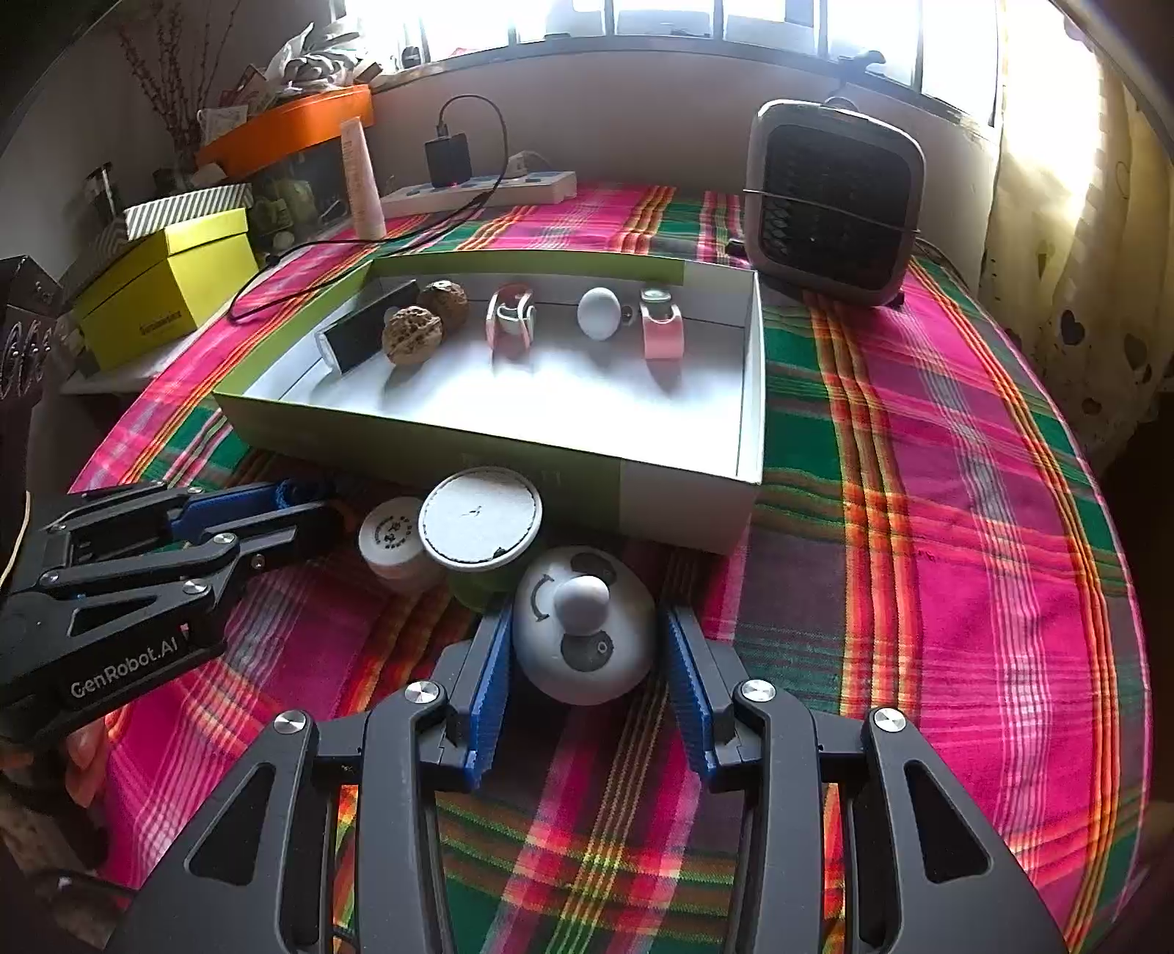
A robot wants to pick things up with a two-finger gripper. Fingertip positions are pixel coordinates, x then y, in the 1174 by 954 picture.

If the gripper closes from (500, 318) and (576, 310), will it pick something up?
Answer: No

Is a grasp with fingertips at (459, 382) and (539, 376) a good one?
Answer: No

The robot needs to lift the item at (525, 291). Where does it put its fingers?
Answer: [[481, 330], [551, 326]]

